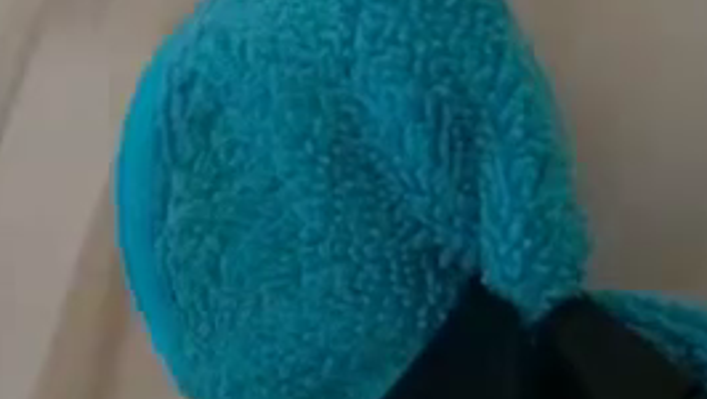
(1) Compared to pixel column 198, row 91, how much farther from the lens is pixel column 703, row 174? A rough figure will do. Answer in a sentence.
Solution: Pixel column 703, row 174 is farther from the camera than pixel column 198, row 91 by 58 millimeters.
(2) how much further is pixel column 33, row 262 than pixel column 264, row 285 from the cam
A rough figure will do. Answer in a sentence.
Solution: Relative to pixel column 264, row 285, pixel column 33, row 262 is further back by 128 millimeters.
(3) What depth would a depth sensor at the camera report for pixel column 235, row 65? A rough figure will do. Answer in a sentence.
Solution: Looking through the camera, pixel column 235, row 65 is about 135 millimeters away.
(4) How far back from the lens is pixel column 461, row 131? A rough figure will do. Answer in a sentence.
Solution: Pixel column 461, row 131 appears at a camera distance of 120 millimeters.
(5) I'm wondering how far pixel column 198, row 91 is from pixel column 235, row 65. A rough figure will do. Reply in plain English.
Solution: Straight-line distance, pixel column 235, row 65 to pixel column 198, row 91: 7 millimeters.
(6) What distance separates pixel column 309, row 285 from the camera? A rough figure will do. Answer in a sentence.
Solution: The depth of pixel column 309, row 285 is 130 millimeters.
